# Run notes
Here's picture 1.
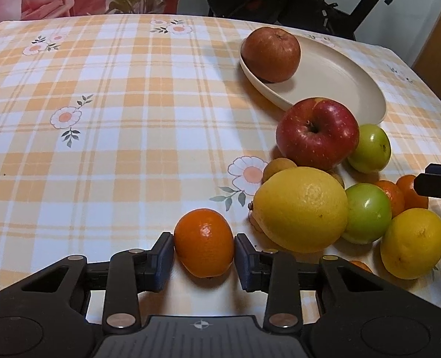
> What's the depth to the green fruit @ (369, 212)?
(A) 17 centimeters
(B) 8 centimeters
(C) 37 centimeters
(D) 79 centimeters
(A) 17 centimeters
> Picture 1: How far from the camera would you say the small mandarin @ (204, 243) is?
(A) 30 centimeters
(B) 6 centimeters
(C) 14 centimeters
(C) 14 centimeters
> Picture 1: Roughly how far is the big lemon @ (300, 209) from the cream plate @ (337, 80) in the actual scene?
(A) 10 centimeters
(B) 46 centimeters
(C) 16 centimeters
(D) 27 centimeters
(D) 27 centimeters
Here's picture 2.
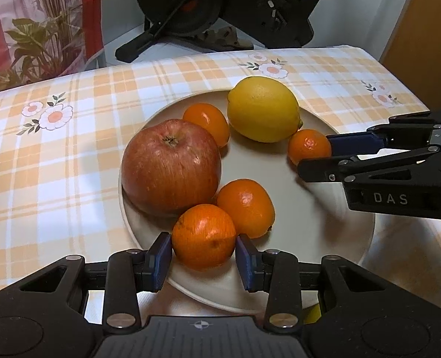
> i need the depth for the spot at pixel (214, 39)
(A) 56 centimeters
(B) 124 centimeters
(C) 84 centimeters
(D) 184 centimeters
(B) 124 centimeters
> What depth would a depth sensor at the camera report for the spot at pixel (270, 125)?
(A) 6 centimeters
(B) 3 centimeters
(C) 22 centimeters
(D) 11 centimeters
(C) 22 centimeters
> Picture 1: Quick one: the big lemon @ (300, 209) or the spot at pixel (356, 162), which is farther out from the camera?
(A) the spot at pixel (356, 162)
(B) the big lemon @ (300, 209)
(A) the spot at pixel (356, 162)
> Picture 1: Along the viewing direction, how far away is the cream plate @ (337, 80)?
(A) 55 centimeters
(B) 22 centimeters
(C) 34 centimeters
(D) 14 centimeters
(C) 34 centimeters
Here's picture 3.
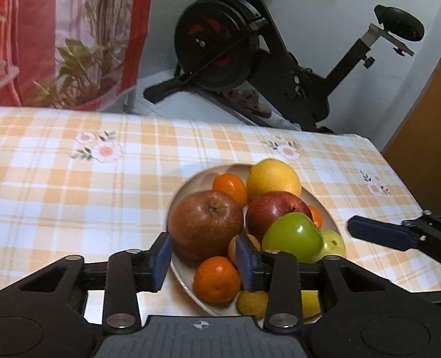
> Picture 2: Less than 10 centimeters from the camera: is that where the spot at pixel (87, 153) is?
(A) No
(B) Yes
(A) No
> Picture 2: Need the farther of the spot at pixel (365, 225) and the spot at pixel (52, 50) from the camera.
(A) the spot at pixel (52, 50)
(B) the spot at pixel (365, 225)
(A) the spot at pixel (52, 50)
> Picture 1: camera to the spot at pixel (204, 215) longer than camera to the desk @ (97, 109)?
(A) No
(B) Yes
(A) No
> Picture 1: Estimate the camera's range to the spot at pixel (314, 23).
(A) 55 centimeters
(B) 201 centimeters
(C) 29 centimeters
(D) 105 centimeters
(D) 105 centimeters
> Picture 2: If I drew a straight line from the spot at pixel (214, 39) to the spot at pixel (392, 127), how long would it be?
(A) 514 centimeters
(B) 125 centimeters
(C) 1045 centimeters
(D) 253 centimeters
(B) 125 centimeters
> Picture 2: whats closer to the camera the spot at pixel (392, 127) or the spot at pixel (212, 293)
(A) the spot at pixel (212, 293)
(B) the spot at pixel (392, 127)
(A) the spot at pixel (212, 293)
